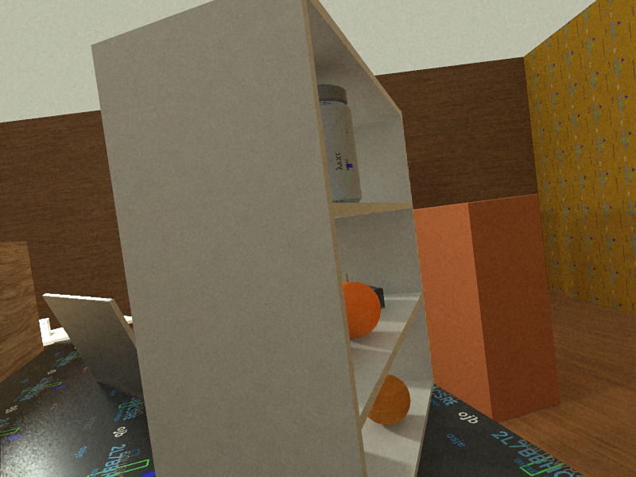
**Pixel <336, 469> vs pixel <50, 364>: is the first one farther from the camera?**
No.

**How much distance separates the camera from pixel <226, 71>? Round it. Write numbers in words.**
Twenty-seven centimetres.

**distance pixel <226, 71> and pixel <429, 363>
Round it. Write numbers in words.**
Fifty-five centimetres.

